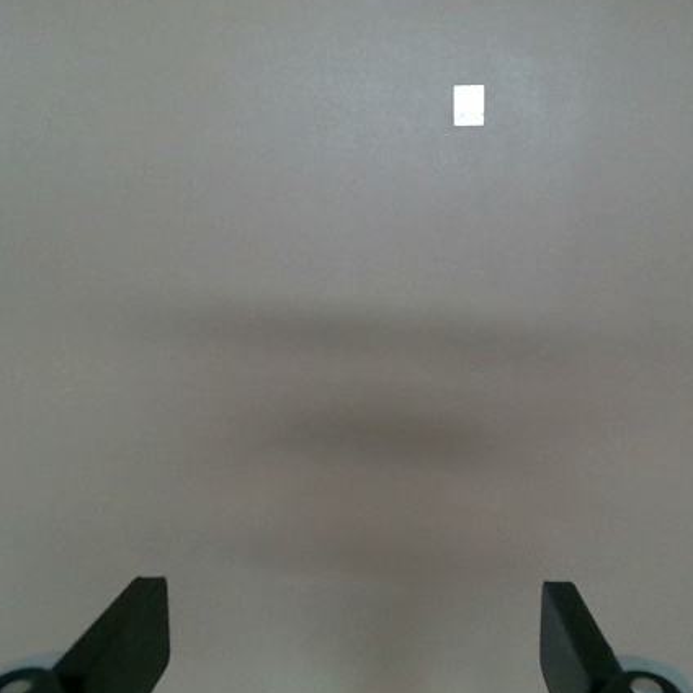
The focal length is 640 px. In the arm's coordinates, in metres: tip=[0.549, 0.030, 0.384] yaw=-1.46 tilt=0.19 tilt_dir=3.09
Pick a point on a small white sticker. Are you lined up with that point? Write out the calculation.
Small white sticker: at (469, 100)
Spot straight below the gripper: (398, 304)
Offset right in the picture ≈ 0.059 m
Offset up in the picture ≈ 0.161 m
Picture right, in the arm's axes = (cos(yaw), sin(yaw)) = (cos(-1.46), sin(-1.46)) = (0.111, -0.994)
Picture up, in the arm's axes = (-sin(yaw), cos(yaw)) = (0.994, 0.111)
Move = offset right × picture right + offset up × picture up = 0.059 × (0.111, -0.994) + 0.161 × (0.994, 0.111) = (0.167, -0.041) m
Goal = tip + move = (0.549, 0.030) + (0.167, -0.041) = (0.716, -0.011) m
Distance to move = √(0.167² + (-0.041)²) = 0.172 m
Lined up (within 0.02 m)? 0.172 ≥ 0.02, so no
